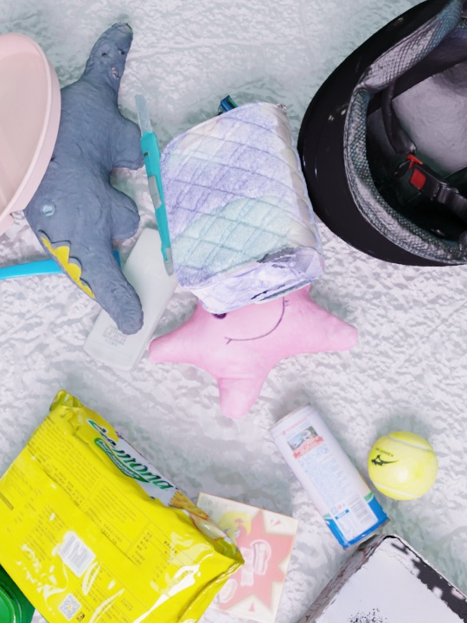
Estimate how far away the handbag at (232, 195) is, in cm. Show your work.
Edge pixels: (213, 116), (264, 302)
Actual size across the view ≈ 18.3 cm
Size in pixels = sqrt((264 - 213)^2 + (302 - 116)^2) = 193 px
Focal length ≈ 790 px
Distance = focal length * actual size / size in pixels = 790 * 18.3 / 193 = 74.9 cm
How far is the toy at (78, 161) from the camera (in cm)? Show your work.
Edge pixels: (125, 23), (125, 334)
Actual size across the view ≈ 31.7 cm
Size in pixels = 334 - 23 = 311 px
Distance = focal length * actual size / size in pixels = 790 * 31.7 / 311 = 80.5 cm
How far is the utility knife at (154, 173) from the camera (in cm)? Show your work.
Edge pixels: (141, 94), (173, 272)
Actual size across the view ≈ 18.4 cm
Size in pixels = sqrt((173 - 141)^2 + (272 - 94)^2) = 181 px
Distance = focal length * actual size / size in pixels = 790 * 18.4 / 181 = 80.3 cm
